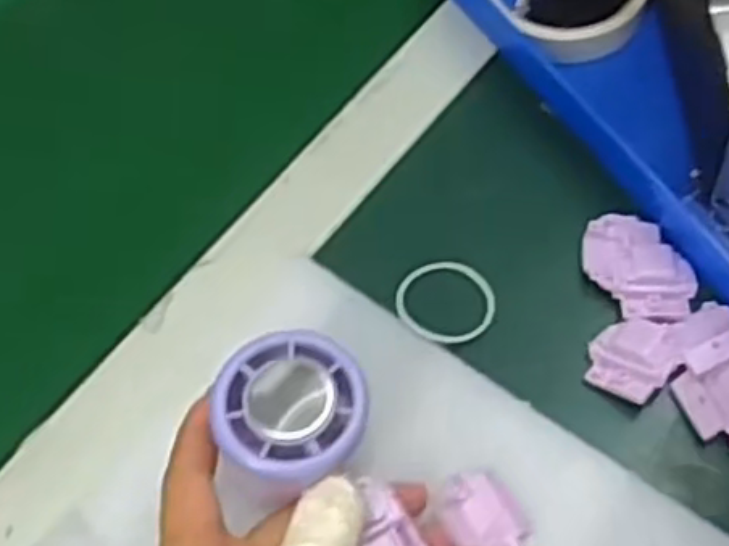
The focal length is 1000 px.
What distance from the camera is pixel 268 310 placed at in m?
0.467

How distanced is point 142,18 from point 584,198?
36.7 centimetres

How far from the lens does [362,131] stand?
1.651 feet

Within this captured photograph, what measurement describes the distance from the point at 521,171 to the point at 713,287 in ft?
0.357

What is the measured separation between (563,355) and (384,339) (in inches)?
3.12

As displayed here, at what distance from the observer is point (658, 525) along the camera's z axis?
0.395 metres

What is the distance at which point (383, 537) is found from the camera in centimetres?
38.3

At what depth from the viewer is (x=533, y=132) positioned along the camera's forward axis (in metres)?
0.490

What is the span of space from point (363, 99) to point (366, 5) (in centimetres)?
26.7

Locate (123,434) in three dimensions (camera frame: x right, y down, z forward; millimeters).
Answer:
(-99, 68, 453)

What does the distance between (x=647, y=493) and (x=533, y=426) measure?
2.18 inches

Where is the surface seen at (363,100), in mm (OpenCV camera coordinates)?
(1, -87, 512)

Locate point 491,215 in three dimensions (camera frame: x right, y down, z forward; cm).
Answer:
(6.1, -2.7, 47.3)

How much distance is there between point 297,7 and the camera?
2.410ft

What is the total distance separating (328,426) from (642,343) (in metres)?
0.142

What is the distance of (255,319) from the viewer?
1.530ft

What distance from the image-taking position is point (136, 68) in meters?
0.723

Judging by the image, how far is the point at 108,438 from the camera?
1.492 feet
